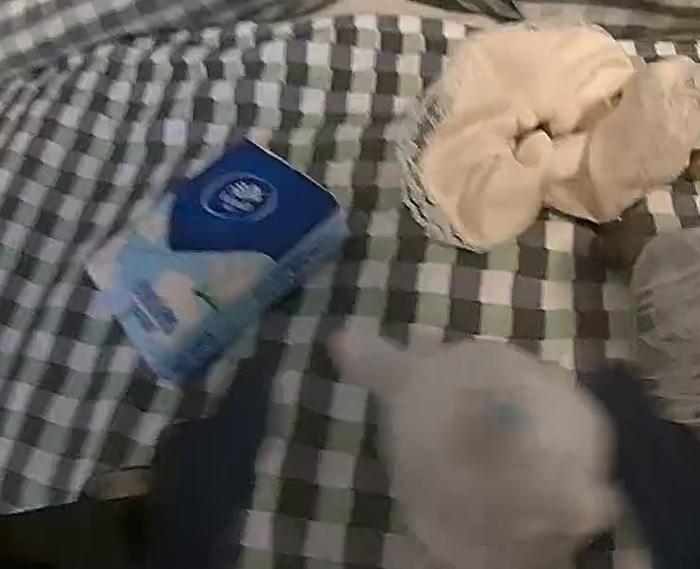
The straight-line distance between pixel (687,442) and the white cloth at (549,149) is 10.0cm.
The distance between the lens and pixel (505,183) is 16.1cm.
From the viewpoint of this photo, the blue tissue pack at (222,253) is 16.8cm away.
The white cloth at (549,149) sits 15.5cm from the camera.
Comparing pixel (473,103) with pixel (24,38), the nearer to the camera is pixel (473,103).
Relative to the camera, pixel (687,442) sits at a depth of 8.0cm.
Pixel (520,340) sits 15.9cm from the camera.
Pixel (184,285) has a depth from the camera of 16.3cm.
